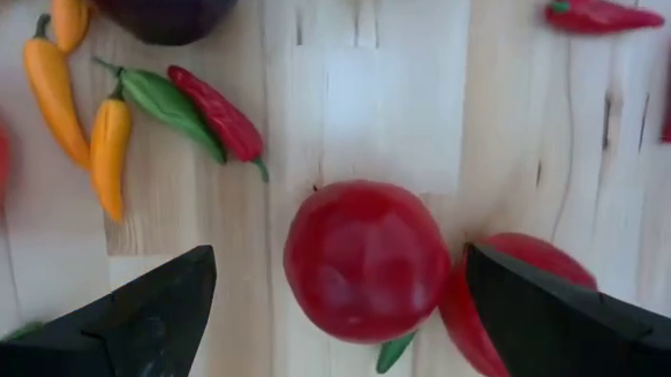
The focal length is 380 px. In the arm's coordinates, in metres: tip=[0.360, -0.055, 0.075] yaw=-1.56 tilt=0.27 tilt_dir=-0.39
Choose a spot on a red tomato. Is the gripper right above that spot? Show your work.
Red tomato: pixel (366, 261)
Spot straight below the gripper: (326, 240)
Error right in the picture ≈ 0.014 m
Error up in the picture ≈ -0.007 m
Picture right, in the arm's axes = (cos(yaw), sin(yaw)) = (cos(-1.56), sin(-1.56)) = (0.011, -1.000)
Picture up, in the arm's axes = (-sin(yaw), cos(yaw)) = (1.000, 0.011)
Move = error right × picture right + error up × picture up = 0.014 × (0.011, -1.000) + (-0.007) × (1.000, 0.011) = (-0.007, -0.014) m
Target = tip + move = (0.360, -0.055) + (-0.007, -0.014) = (0.353, -0.069) m
Length of the move = √((-0.007)² + (-0.014)²) = 0.016 m
Lined up (within 0.02 m)? 0.016 < 0.02, so yes
